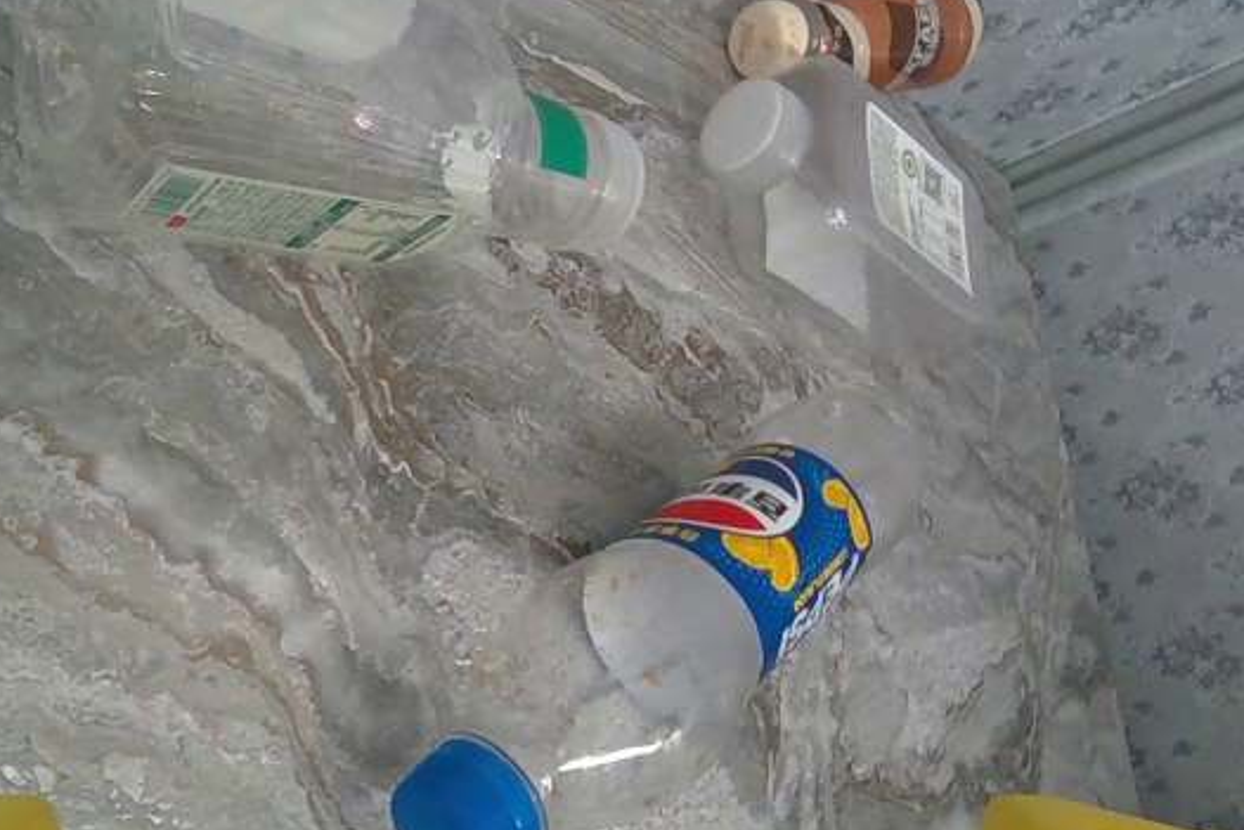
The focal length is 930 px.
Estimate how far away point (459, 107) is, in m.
0.21
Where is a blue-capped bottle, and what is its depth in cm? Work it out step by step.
Position in the image: (616, 682)
Edge pixels: (581, 561), (740, 719)
Size in the image = √((740 − 581)² + (719 − 561)²) = 224 px
Actual size ≈ 5.6 cm
Depth = focal length × actual size ÷ size in the image = 930 × 5.6 ÷ 224 = 23.2 cm
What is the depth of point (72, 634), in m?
0.19
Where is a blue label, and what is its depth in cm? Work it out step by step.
Position in the image: (779, 521)
Edge pixels: (710, 477), (828, 604)
Size in the image = √((828 − 710)² + (604 − 477)²) = 173 px
Actual size ≈ 5.0 cm
Depth = focal length × actual size ÷ size in the image = 930 × 5.0 ÷ 173 = 26.9 cm
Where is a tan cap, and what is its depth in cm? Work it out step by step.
Position in the image: (772, 31)
Edge pixels: (729, 37), (812, 37)
Size in the image = 812 − 729 = 83 px
Actual size ≈ 3.6 cm
Depth = focal length × actual size ÷ size in the image = 930 × 3.6 ÷ 83 = 40.3 cm
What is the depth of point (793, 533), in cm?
26.4
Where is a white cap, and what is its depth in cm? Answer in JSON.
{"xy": [757, 131], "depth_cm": 34.9}
